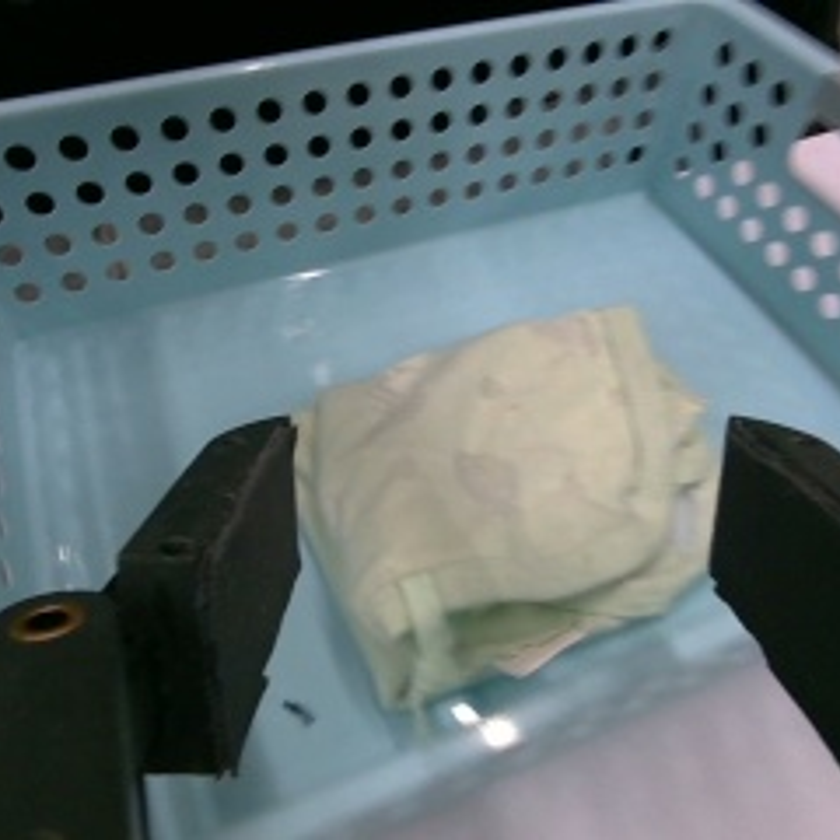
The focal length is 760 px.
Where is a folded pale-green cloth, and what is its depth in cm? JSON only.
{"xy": [505, 488], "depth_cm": 20.9}
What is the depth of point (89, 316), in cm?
26.8
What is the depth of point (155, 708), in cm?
6.9
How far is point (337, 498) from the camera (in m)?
0.210
